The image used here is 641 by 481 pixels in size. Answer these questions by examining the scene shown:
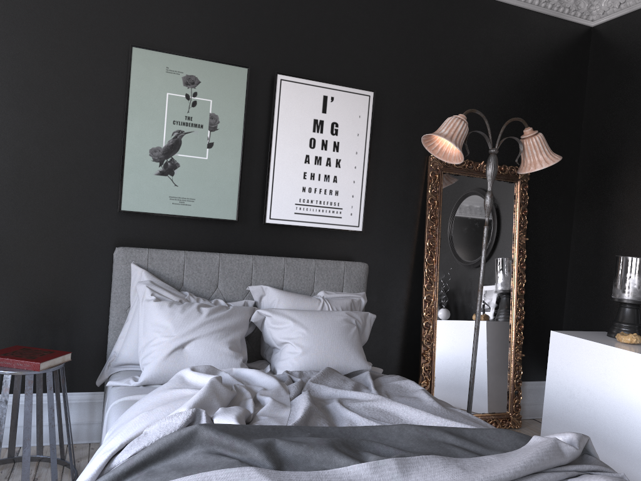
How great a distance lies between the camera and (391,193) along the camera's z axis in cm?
434

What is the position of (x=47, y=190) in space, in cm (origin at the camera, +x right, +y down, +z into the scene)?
(-171, -39, 348)

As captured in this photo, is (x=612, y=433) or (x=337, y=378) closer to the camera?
(x=337, y=378)

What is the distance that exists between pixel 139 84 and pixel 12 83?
73 cm

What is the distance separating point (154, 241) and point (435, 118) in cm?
238

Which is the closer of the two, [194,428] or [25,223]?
[194,428]

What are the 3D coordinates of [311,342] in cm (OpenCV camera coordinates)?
(-5, 55, 336)

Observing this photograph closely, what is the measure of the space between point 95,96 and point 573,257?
4.11 meters

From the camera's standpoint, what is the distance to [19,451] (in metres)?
3.43

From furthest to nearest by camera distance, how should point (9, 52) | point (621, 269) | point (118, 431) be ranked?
point (621, 269) > point (9, 52) > point (118, 431)

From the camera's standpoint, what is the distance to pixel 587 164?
491 cm

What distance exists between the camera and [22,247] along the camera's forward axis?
345 cm

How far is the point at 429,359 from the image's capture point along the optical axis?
4.34 metres

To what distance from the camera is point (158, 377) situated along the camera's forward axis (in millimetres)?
3007

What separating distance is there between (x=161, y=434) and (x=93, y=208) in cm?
199

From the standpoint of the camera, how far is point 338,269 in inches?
159

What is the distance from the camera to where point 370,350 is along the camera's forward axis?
436 centimetres

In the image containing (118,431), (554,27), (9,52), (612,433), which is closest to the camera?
(118,431)

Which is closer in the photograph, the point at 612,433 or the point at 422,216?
the point at 612,433

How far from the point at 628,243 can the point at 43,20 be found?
4.53 metres

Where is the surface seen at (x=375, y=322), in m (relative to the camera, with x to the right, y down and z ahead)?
(0.44, 0.56, 4.36)

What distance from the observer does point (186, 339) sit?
10.2 ft

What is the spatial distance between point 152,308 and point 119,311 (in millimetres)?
416
